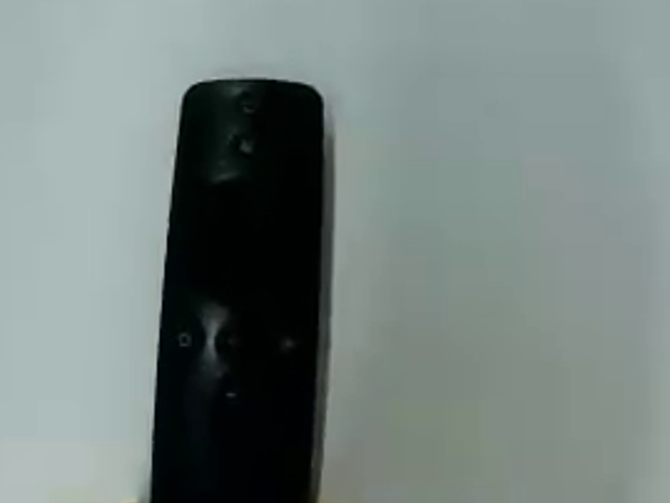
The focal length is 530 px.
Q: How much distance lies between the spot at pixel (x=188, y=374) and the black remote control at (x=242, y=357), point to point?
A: around 1.2 cm
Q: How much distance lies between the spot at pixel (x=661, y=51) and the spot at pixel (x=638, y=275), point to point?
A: around 9.9 cm
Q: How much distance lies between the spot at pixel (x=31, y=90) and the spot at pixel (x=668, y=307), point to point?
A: around 22.0 cm
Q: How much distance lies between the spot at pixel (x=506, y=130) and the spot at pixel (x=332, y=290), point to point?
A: around 7.5 cm
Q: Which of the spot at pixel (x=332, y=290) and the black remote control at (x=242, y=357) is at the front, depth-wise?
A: the black remote control at (x=242, y=357)
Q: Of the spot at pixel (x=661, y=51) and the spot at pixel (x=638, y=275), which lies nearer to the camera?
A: the spot at pixel (x=638, y=275)
